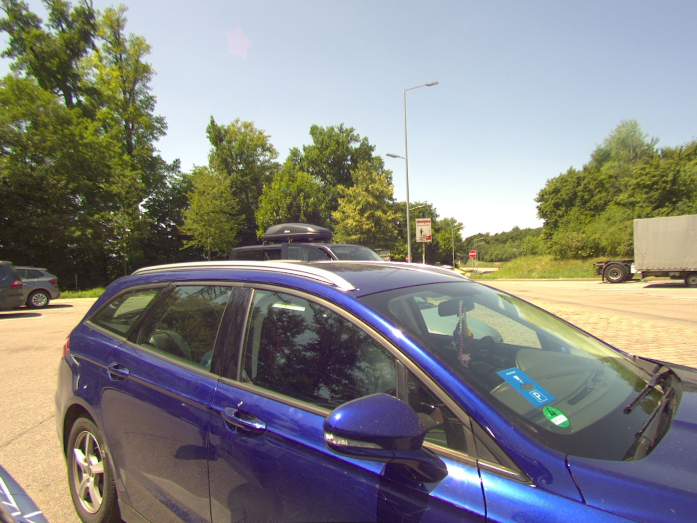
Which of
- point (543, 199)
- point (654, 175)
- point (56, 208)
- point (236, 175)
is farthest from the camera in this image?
point (543, 199)

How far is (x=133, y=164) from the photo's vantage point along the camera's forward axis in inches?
1357

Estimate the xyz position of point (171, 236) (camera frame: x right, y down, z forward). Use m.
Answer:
(-15.49, -2.14, 37.82)

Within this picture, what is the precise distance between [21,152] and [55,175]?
12.0ft

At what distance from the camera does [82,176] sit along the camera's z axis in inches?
1056

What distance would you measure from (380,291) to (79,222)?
89.7 feet

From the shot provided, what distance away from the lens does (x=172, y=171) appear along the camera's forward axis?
42579 mm

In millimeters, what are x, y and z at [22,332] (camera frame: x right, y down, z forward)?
(-7598, 1615, 10033)

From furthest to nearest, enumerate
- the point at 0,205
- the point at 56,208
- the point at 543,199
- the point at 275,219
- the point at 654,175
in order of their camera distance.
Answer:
the point at 543,199
the point at 654,175
the point at 275,219
the point at 56,208
the point at 0,205

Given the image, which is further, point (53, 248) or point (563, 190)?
point (563, 190)

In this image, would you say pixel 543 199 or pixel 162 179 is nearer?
pixel 162 179

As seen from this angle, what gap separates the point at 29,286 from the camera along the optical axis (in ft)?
51.0

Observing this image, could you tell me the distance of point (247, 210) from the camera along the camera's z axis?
49392mm

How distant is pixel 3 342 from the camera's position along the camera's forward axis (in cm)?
866

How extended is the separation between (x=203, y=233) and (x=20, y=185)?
1165cm

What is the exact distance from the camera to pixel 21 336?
30.9 ft

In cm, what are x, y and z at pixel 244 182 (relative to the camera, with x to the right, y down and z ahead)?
(-1050, -773, 4352)

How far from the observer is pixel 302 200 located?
1374 inches

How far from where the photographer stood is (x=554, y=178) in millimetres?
50200

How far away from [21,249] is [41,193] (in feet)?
13.1

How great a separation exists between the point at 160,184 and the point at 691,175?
4502cm

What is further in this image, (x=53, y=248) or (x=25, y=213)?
(x=53, y=248)

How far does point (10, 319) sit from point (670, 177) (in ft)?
140
